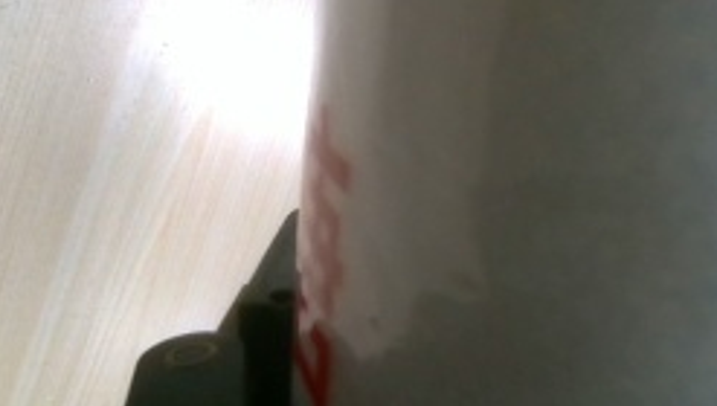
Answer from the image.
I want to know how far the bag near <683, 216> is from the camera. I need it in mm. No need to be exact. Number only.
49
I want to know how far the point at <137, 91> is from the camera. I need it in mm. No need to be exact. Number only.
242
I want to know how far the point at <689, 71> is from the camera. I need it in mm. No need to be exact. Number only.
47
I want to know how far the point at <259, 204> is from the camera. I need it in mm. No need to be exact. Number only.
393
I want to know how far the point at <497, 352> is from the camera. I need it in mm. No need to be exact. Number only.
57
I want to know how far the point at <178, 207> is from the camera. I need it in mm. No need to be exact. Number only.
303
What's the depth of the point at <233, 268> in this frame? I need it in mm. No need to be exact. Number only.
390
